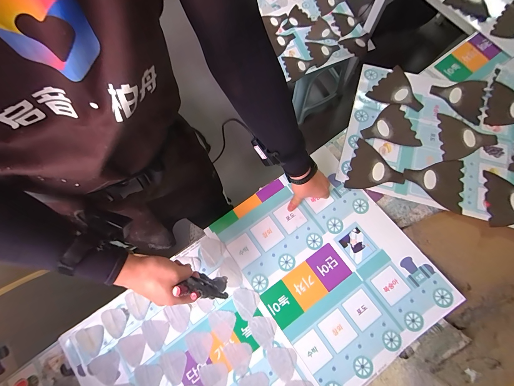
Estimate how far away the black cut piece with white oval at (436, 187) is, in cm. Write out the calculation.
Opposite edges: (403, 174), (463, 174)
Actual size: about 15.0 cm
Size in the image = 463 - 403 = 60 px
Focal length: about 240 px
Depth = focal length * actual size / size in the image = 240 * 15.0 / 60 = 60.0 cm
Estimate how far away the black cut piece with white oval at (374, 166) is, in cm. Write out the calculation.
Opposite edges: (345, 181), (405, 181)
Actual size: about 15.2 cm
Size in the image = 405 - 345 = 60 px
Depth = focal length * actual size / size in the image = 240 * 15.2 / 60 = 60.8 cm
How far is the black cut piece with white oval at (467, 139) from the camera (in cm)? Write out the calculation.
Opposite edges: (438, 137), (496, 137)
Actual size: about 15.1 cm
Size in the image = 496 - 438 = 58 px
Depth = focal length * actual size / size in the image = 240 * 15.1 / 58 = 62.5 cm
